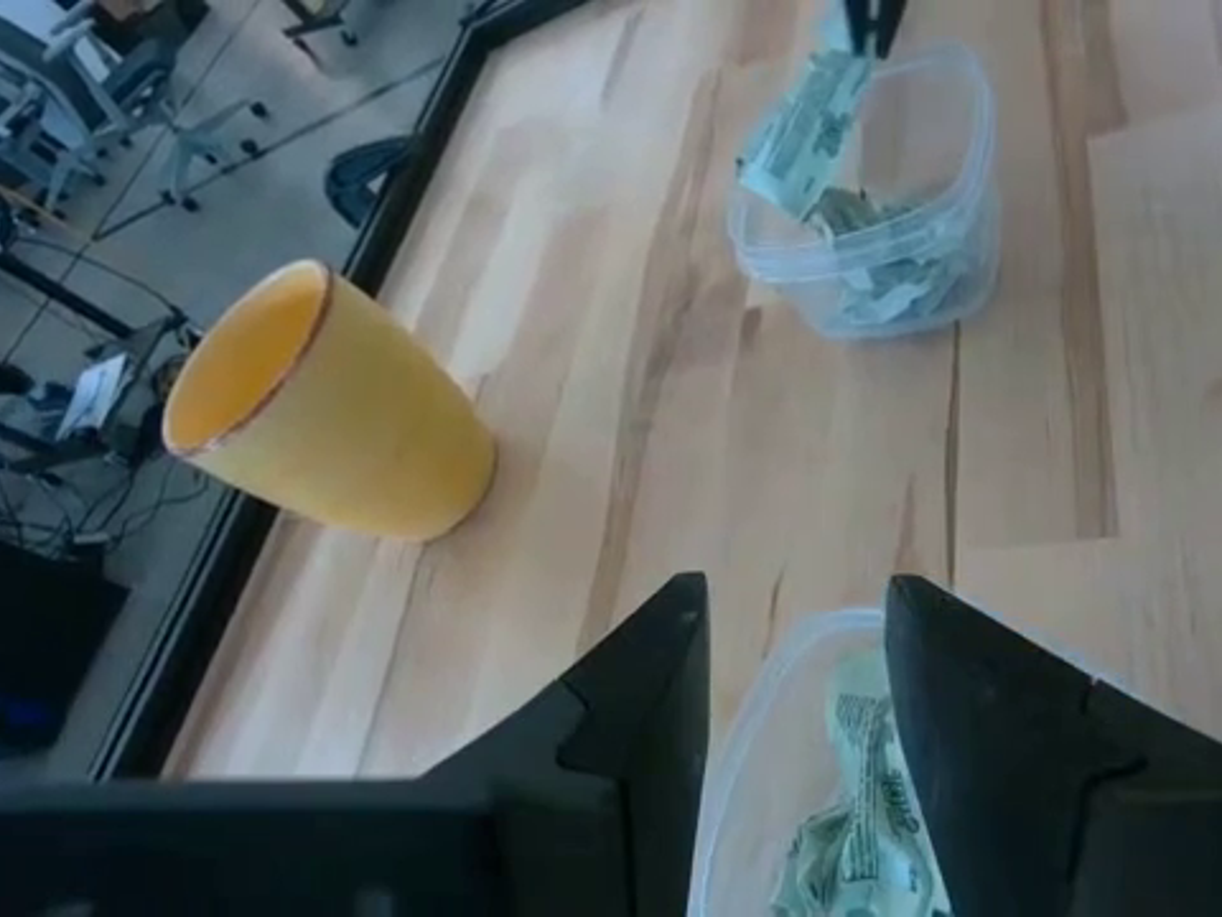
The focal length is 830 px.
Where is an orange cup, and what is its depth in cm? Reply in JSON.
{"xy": [319, 411], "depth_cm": 28.3}
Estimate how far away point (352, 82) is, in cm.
350.8
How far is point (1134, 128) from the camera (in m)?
0.279
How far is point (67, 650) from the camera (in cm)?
216.5
